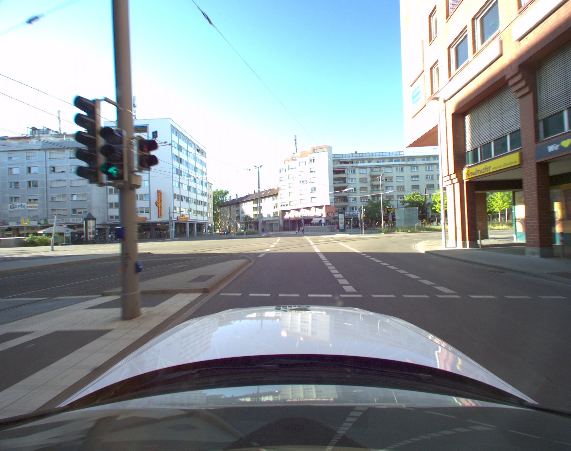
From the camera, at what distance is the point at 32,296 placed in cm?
534

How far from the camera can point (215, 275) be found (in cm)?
636

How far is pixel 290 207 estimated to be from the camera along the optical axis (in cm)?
6707

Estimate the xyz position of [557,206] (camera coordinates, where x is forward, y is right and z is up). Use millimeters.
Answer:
(10886, 13628, 879)

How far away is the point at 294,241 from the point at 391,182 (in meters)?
51.6

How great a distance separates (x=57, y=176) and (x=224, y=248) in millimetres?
49123

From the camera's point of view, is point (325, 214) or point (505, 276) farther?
point (325, 214)

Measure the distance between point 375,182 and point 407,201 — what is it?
12190 mm

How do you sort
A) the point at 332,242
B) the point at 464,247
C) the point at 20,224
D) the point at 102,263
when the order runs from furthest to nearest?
the point at 20,224 > the point at 332,242 > the point at 464,247 > the point at 102,263

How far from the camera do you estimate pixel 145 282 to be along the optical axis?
5.73 m

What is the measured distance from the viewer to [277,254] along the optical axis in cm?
1176

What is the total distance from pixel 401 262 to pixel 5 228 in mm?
66815

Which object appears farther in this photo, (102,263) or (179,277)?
(102,263)

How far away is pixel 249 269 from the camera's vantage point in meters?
7.62

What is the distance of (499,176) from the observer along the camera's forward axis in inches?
431

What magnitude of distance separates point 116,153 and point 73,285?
5557 mm

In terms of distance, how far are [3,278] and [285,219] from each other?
2532 inches

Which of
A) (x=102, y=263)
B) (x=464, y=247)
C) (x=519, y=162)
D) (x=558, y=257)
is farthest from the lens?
(x=464, y=247)

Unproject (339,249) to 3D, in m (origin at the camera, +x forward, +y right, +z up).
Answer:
(13.71, 3.20, -1.58)

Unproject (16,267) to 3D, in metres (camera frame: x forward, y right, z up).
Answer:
(9.75, -12.45, -1.93)

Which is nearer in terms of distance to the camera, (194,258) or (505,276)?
(505,276)

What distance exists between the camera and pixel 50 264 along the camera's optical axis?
34.2 feet

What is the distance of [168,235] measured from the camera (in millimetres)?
49237
